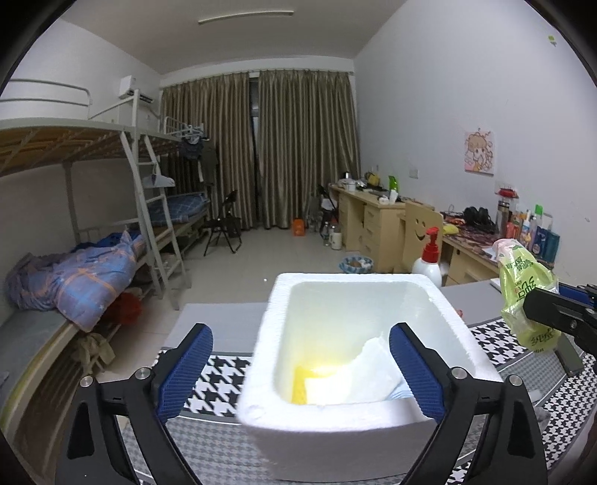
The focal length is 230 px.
**Question:** Relative to the camera, is the white tissue pack located at (x=358, y=376) farther off than the houndstooth-covered table located at (x=216, y=369)?
**Answer:** no

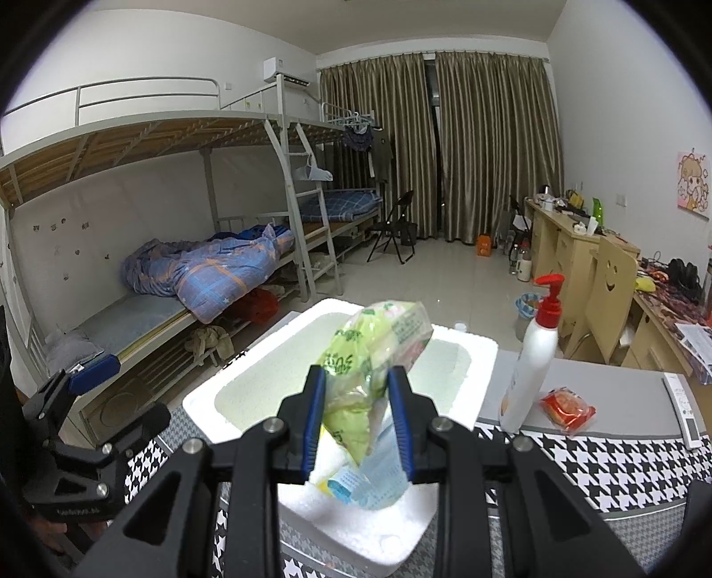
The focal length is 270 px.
**Question:** Relative to the camera, is the red snack packet located at (x=568, y=409) farther off than the point at (x=232, y=366)?
**Answer:** yes

